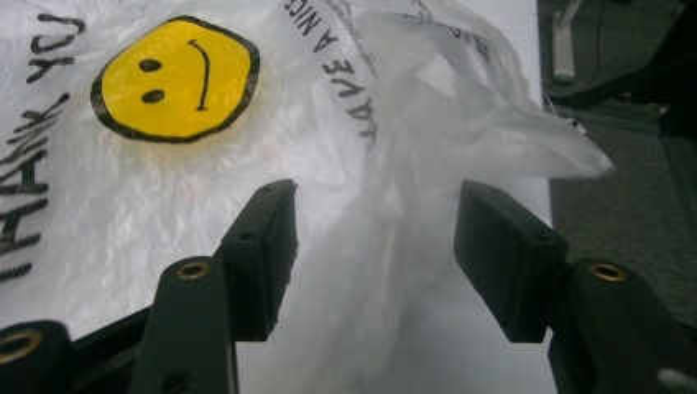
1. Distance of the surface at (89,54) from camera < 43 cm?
Yep.
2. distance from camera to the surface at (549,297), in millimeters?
~72 mm.
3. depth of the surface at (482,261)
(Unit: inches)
~3.4 in.
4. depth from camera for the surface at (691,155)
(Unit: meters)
~1.025 m.
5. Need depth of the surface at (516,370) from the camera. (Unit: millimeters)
~111 mm.
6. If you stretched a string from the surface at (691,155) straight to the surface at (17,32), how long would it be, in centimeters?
~144.4 cm.
